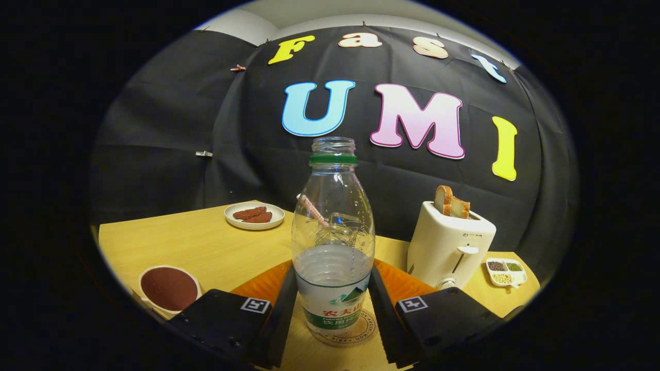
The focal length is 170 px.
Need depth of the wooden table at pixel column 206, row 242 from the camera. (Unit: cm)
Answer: 30.3 cm
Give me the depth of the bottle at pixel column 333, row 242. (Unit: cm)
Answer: 9.9 cm
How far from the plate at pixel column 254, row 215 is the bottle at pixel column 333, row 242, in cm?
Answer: 47.8 cm
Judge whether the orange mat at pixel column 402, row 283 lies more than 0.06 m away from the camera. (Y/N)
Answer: Y
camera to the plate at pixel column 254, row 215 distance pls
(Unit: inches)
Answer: 19.6 in
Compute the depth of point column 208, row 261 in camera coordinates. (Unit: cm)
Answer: 23.5 cm
